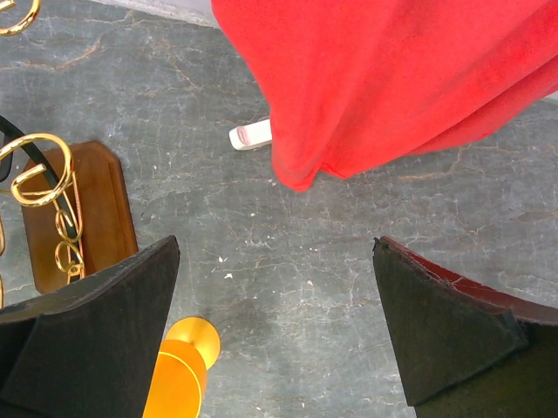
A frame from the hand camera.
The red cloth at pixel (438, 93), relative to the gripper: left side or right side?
right
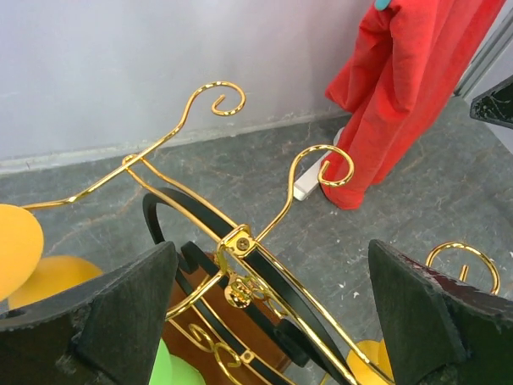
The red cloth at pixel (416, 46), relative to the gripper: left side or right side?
right
